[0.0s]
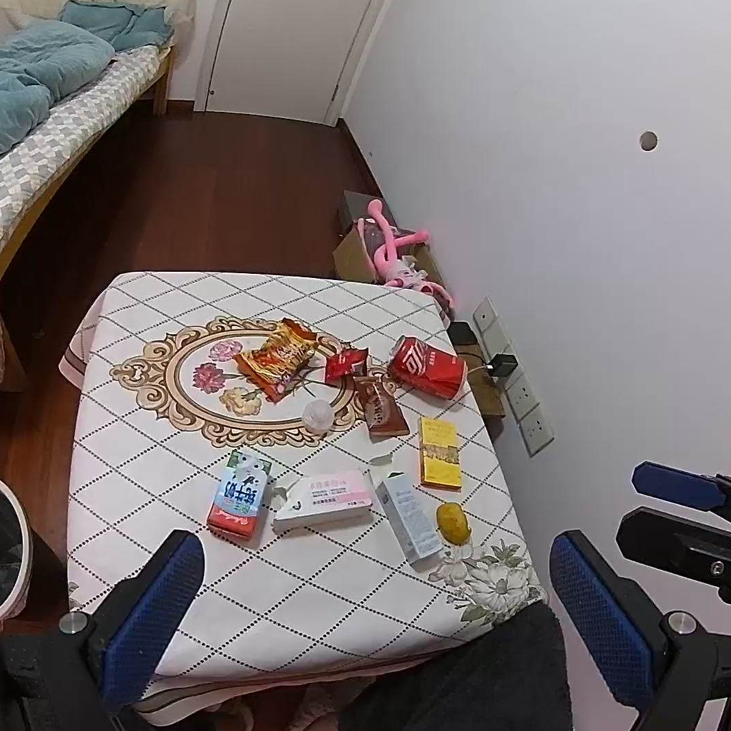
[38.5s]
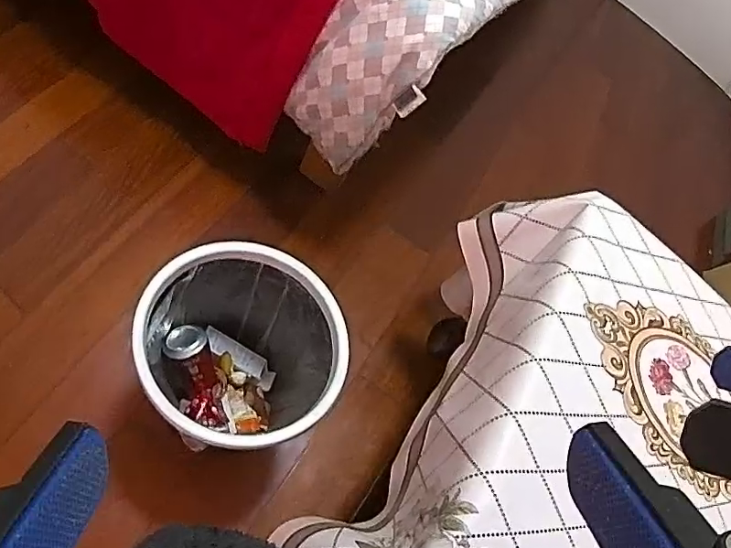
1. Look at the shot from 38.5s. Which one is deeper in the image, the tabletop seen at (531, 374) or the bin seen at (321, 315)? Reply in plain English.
The bin is more distant.
